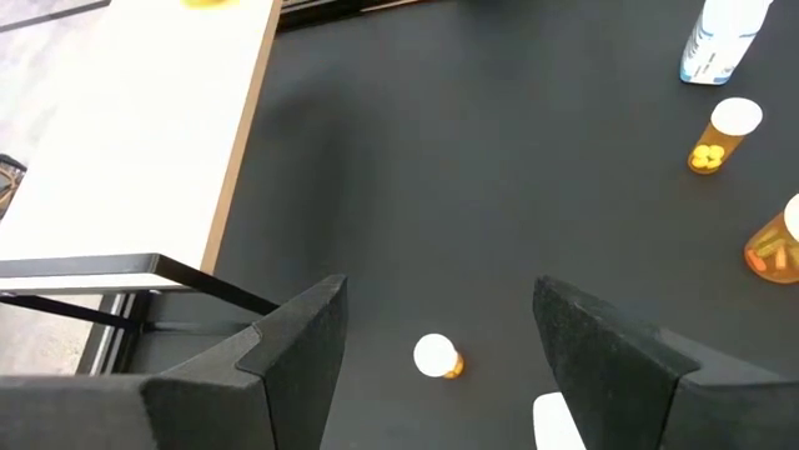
Which is safer from a crop that removes the bottom part of the photo, the white cap at x=433, y=351 or the white bottle at x=730, y=18?
Answer:
The white bottle.
Which would survive longer if the image were gradually cropped from the left: the white bottle at x=730, y=18 or the white cap at x=433, y=351?
Answer:
The white bottle.
Suppose the white cap at x=433, y=351 stays put and the white bottle at x=730, y=18 gets nudged toward it. Seen from the camera, does the white bottle at x=730, y=18 slide right or left?
Answer:
Left.
